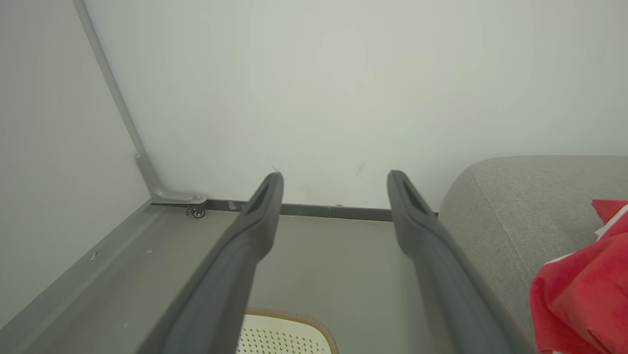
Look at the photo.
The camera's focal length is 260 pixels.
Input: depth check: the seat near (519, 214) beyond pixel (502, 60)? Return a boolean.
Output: false
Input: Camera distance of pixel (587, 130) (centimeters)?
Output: Its depth is about 59.8 centimeters.
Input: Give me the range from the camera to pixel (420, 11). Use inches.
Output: It's about 22.8 inches away.
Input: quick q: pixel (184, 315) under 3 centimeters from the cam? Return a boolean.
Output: false
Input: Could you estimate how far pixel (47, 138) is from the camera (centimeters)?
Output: 69.8 centimeters, roughly.
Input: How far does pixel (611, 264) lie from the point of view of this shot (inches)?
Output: Roughly 8.3 inches from the viewpoint.
